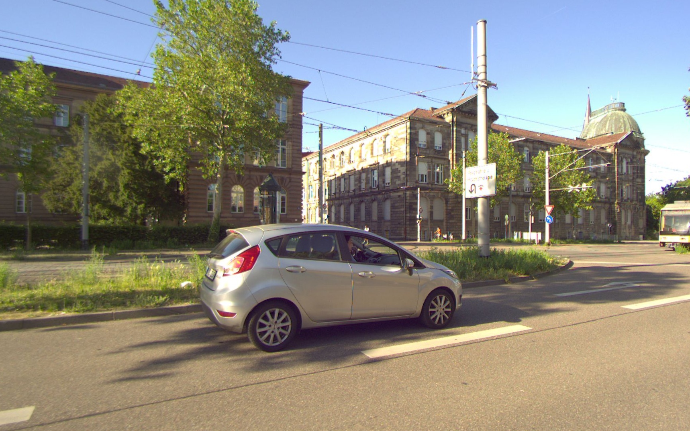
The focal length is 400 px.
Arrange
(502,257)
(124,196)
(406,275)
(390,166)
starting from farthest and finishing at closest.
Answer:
(390,166) → (124,196) → (502,257) → (406,275)

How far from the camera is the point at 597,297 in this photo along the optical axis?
8.09m

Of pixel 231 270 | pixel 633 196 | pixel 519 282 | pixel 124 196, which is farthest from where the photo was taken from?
pixel 633 196

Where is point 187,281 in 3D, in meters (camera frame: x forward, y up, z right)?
(4.29, -0.68, -1.68)

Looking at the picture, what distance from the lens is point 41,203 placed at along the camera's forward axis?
4368cm

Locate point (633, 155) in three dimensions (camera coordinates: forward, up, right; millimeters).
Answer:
(77418, 11541, 58006)

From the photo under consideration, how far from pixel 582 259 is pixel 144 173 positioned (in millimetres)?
33032

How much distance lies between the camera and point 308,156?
7971 cm

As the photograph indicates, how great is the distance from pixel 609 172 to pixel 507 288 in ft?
255

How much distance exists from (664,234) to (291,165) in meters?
32.3

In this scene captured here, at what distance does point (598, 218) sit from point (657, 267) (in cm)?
6710

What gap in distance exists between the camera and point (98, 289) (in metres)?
7.11

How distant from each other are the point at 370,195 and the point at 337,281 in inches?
2110

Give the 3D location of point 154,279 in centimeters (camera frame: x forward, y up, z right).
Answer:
(834, -128, -395)

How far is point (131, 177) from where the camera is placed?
1406 inches

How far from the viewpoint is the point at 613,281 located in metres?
10.2

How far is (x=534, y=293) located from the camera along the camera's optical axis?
837 centimetres

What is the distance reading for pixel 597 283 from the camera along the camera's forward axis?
9.71 metres

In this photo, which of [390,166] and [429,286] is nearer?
[429,286]

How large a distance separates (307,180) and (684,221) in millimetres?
62734

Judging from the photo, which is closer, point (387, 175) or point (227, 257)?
point (227, 257)

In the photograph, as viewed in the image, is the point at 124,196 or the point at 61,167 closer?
the point at 124,196

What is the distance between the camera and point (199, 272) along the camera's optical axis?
4.28m
